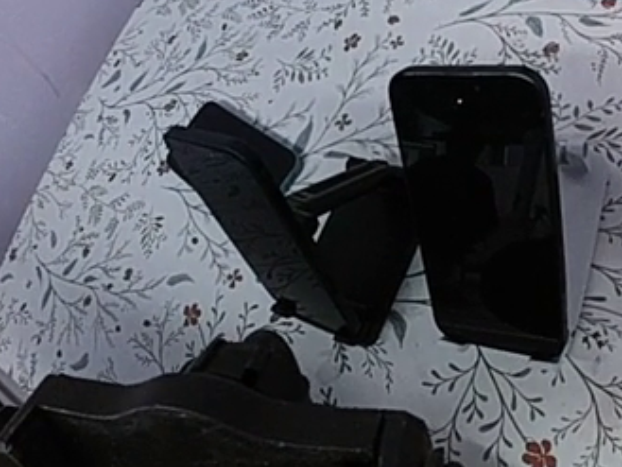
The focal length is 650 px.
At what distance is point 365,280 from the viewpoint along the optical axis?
0.391 metres

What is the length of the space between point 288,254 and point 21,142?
58.9 centimetres

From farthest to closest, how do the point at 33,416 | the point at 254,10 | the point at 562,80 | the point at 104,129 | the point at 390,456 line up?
the point at 104,129 → the point at 254,10 → the point at 562,80 → the point at 33,416 → the point at 390,456

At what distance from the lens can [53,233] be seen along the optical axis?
65.3 cm

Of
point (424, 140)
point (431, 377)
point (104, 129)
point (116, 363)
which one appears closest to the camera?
point (424, 140)

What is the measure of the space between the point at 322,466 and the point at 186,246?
0.437 m

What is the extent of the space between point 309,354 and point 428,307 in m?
0.084

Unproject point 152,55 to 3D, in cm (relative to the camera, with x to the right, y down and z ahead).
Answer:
(-18.1, -19.5, 69.1)

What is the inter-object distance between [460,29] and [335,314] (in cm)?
23.2

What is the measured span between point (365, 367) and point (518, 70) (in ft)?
0.693

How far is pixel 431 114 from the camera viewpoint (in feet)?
0.856

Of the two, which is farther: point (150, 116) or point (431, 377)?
point (150, 116)

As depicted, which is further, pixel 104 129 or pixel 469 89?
pixel 104 129

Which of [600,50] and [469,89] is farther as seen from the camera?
[600,50]

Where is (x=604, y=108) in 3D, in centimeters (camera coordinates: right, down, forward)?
(17.5, -7.3, 35.2)

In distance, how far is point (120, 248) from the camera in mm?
570

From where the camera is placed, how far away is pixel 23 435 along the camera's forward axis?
10.8 centimetres

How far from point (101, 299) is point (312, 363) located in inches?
9.57

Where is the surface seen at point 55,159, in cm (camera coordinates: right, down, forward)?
(-30.4, -8.1, 72.3)

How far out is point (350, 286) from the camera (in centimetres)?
39.3

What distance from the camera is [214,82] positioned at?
1.953ft

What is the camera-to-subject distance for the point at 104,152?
0.661 m

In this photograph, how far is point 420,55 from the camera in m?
0.456
